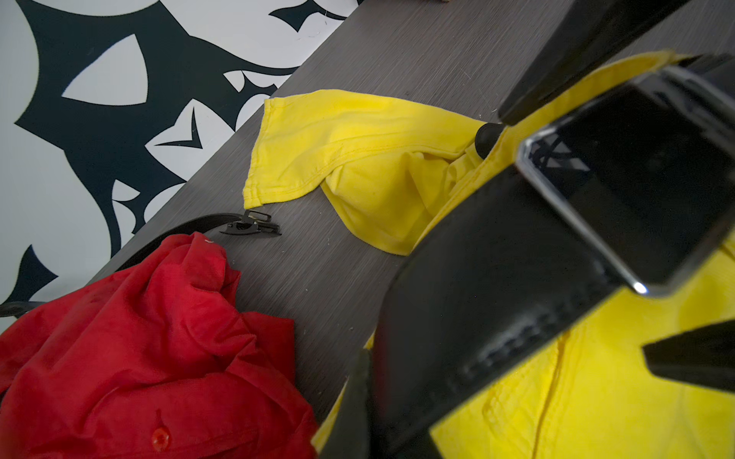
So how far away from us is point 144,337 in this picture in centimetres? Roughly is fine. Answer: 20
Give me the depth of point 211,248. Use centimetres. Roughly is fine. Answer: 27
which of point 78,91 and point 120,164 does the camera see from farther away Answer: point 120,164
